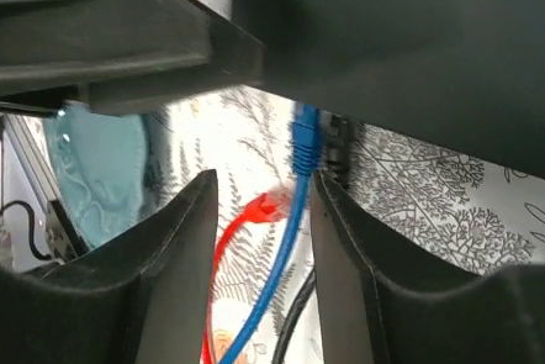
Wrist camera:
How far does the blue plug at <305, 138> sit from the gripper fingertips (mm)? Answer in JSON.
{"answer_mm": 51}

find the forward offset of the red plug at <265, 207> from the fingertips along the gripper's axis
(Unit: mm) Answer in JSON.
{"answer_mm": 42}

